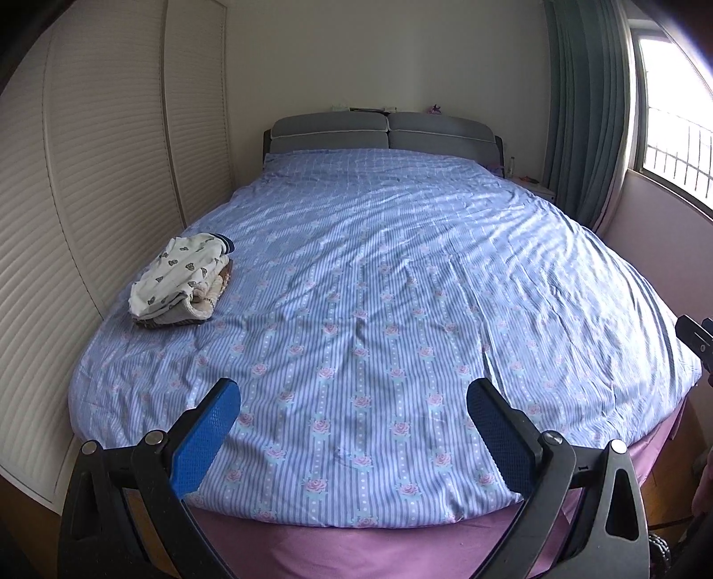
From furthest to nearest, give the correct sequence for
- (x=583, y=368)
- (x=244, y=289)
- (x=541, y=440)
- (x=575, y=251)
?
(x=575, y=251)
(x=244, y=289)
(x=583, y=368)
(x=541, y=440)

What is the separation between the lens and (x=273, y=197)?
1097mm

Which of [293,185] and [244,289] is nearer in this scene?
[244,289]

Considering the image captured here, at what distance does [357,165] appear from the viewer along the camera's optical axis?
4.834 ft

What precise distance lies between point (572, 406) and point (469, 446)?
0.200 meters

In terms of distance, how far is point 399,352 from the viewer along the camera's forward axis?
42.3 centimetres

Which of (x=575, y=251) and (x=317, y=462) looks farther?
(x=575, y=251)

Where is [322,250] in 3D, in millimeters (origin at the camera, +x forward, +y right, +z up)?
(658, -74, 129)

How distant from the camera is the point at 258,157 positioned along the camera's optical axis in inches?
84.24

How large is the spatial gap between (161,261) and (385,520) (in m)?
0.626

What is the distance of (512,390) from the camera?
1.168 feet

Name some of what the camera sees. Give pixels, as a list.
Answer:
- louvred wardrobe doors (89,178)

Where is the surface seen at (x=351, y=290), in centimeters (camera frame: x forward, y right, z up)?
(53.9, -0.3, 2.4)

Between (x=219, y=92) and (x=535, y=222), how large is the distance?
2.511 metres

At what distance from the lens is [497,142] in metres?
1.768

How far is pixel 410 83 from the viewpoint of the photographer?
170.4 centimetres

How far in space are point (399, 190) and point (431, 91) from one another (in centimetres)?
154.1

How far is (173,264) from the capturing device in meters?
0.499
